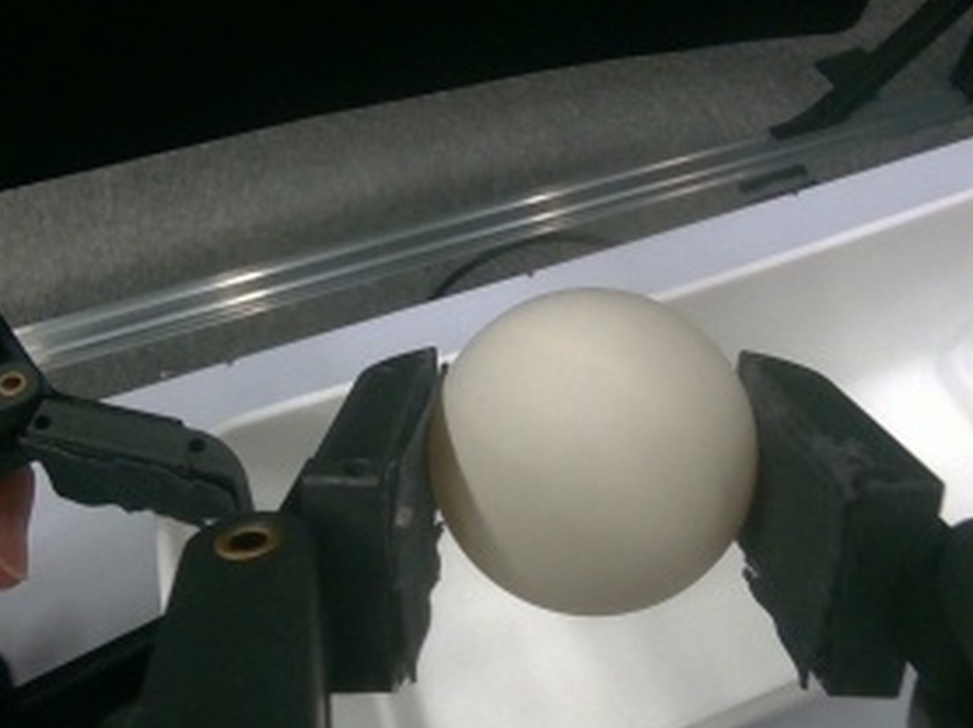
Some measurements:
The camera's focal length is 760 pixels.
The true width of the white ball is 3.8 centimetres.
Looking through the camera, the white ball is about 8.6 centimetres away.
